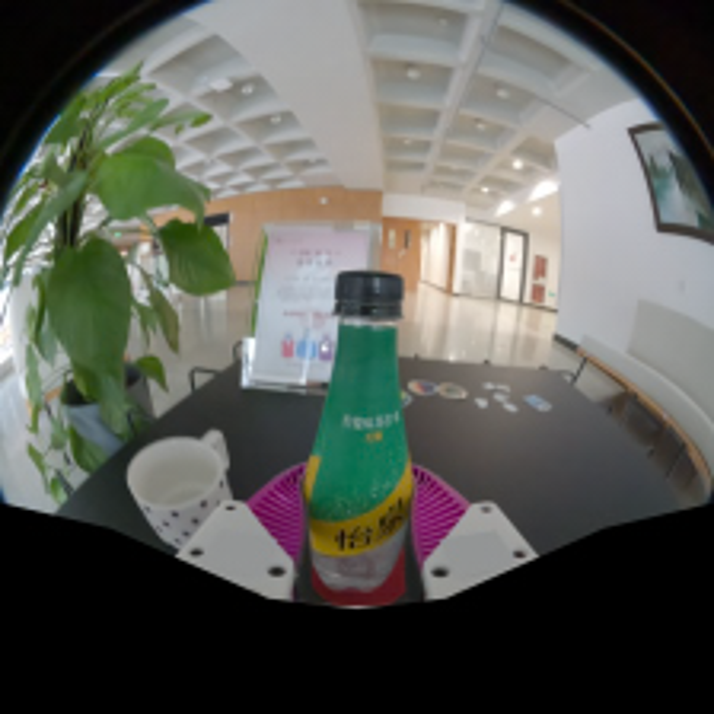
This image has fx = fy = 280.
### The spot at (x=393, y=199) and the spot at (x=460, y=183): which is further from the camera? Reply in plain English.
Farther: the spot at (x=393, y=199)

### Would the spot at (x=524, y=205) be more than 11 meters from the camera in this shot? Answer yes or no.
No

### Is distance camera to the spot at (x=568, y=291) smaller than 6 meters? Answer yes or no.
Yes

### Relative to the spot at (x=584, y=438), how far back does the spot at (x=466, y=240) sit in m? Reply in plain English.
About 6.36 meters further away.

